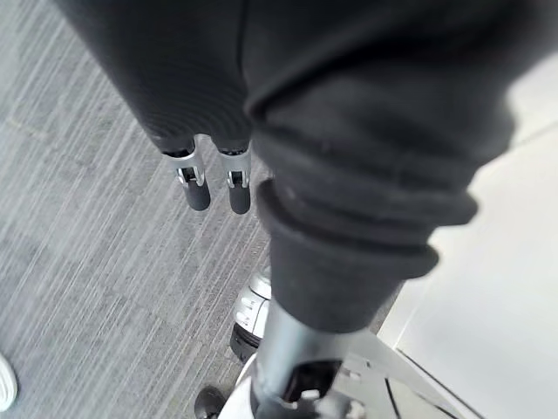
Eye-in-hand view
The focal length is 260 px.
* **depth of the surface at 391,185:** 6 cm.
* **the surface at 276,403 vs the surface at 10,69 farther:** The surface at 10,69.
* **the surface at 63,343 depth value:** 55 cm.
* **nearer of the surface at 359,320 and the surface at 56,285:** The surface at 359,320.
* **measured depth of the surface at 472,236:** 43 cm.
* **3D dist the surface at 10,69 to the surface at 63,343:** 62 cm.
